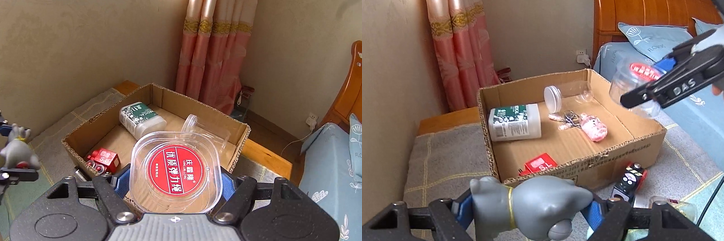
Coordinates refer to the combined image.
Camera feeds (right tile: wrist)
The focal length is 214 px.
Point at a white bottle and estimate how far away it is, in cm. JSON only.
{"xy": [514, 122], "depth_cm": 33.3}
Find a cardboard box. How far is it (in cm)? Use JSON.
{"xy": [618, 159], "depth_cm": 26.1}
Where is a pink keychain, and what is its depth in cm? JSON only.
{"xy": [590, 124], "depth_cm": 34.6}
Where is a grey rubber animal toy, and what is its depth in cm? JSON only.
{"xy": [529, 209], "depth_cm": 11.0}
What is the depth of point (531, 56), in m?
1.373
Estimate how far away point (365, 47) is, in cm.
24.9
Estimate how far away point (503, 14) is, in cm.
115.7
